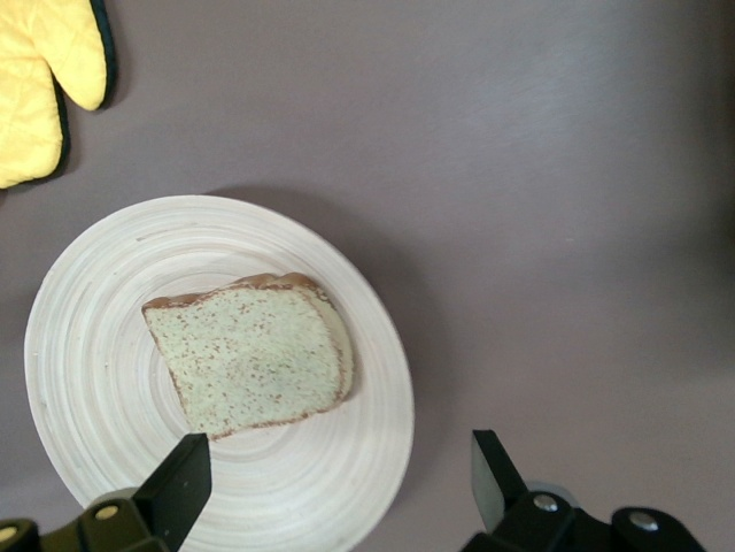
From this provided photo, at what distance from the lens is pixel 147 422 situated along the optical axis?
0.361 m

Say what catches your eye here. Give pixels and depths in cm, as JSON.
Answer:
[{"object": "mitt", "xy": [41, 79], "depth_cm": 32.7}, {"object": "table", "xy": [552, 173], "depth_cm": 29.9}, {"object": "bread", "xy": [254, 357], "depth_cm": 32.0}, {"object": "plate", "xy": [103, 390], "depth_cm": 35.5}]

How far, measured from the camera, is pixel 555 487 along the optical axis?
0.340 metres

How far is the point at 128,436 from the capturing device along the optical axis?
0.361 metres

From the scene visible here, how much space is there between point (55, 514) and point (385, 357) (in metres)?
0.374

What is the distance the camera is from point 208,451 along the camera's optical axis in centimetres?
14.9

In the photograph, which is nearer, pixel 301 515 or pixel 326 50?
pixel 326 50

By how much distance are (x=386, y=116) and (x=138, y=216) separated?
18.5 cm

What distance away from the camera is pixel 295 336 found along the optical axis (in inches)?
12.03

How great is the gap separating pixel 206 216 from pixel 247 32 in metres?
0.134

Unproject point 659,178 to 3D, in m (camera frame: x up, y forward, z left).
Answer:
(0.065, 0.289, -0.190)

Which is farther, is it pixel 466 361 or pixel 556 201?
pixel 466 361

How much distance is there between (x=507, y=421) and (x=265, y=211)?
234 mm

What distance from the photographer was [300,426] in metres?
0.345

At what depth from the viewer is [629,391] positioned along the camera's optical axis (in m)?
0.318

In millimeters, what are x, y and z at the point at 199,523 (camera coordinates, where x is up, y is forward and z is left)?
(-207, 370, 144)

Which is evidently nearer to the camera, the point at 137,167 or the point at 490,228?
the point at 490,228

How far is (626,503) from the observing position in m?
0.333
